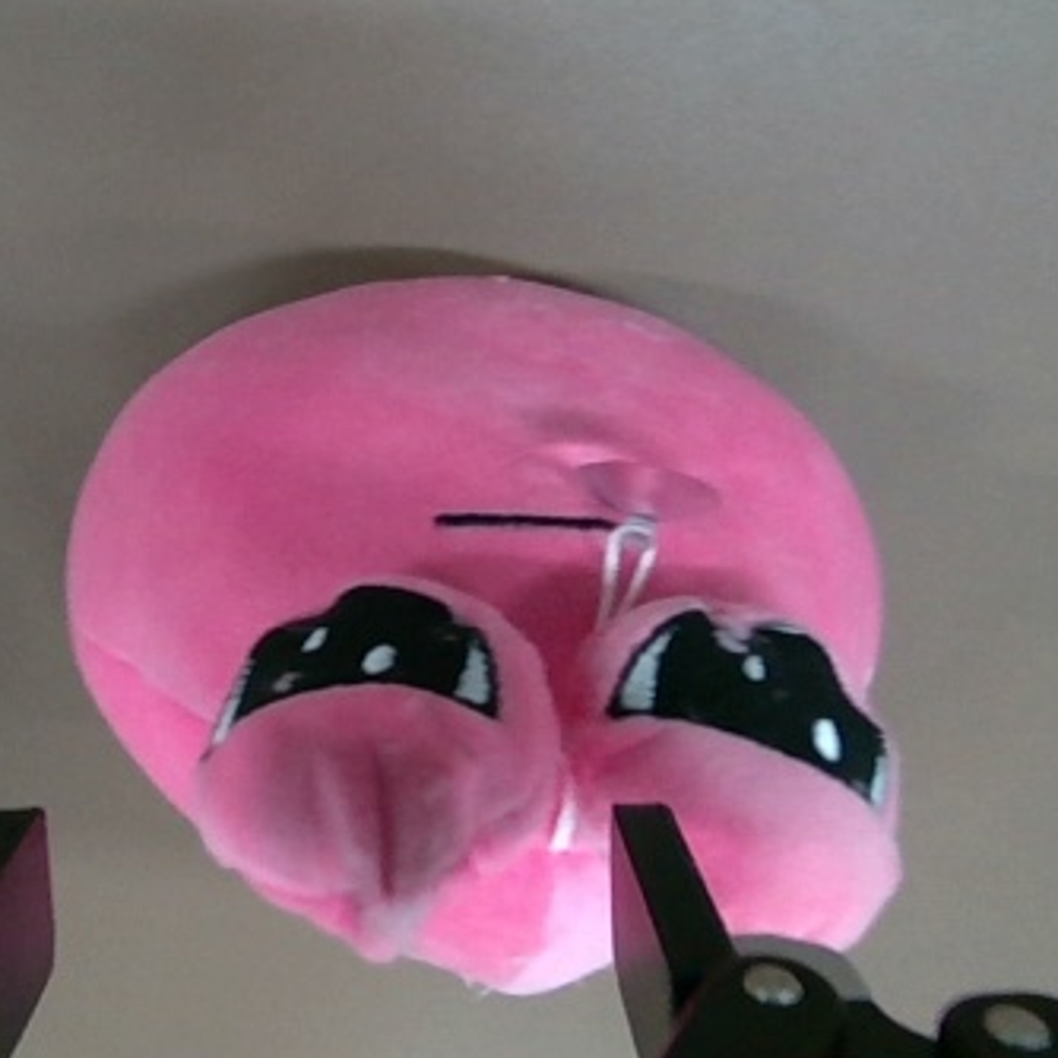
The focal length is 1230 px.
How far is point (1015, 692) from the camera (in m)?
0.367
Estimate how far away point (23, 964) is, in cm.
14.6
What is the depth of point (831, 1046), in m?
0.102
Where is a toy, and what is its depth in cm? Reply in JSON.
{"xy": [454, 565], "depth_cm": 22.4}
